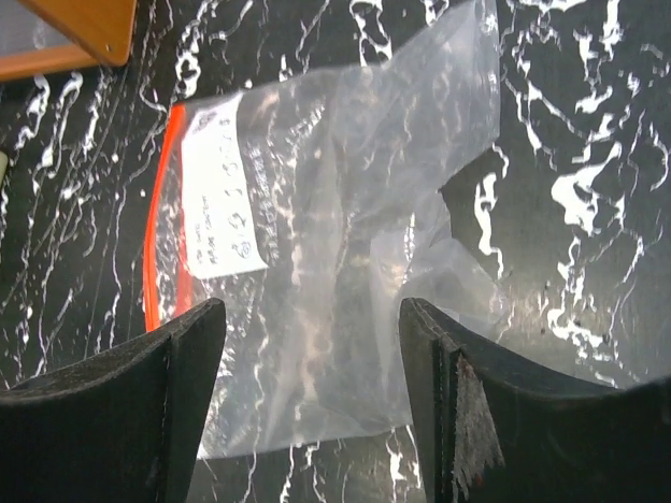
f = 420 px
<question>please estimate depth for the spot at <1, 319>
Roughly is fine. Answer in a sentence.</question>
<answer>Judging by eye, the spot at <1, 319> is 15 inches from the camera.</answer>
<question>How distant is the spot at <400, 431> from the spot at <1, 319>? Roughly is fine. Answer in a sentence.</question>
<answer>Measured point to point, the spot at <1, 319> and the spot at <400, 431> are 14 inches apart.</answer>
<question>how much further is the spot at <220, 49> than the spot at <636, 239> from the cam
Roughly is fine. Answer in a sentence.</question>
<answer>The spot at <220, 49> is more remote from the camera than the spot at <636, 239> by 4 inches.</answer>
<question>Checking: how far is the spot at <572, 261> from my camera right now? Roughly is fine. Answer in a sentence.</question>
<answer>The z-distance from the camera to the spot at <572, 261> is 10 inches.</answer>
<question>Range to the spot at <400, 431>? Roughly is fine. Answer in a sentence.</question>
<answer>The spot at <400, 431> appears at a camera distance of 10 inches.</answer>
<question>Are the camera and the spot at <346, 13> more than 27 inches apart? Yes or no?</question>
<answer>No.</answer>
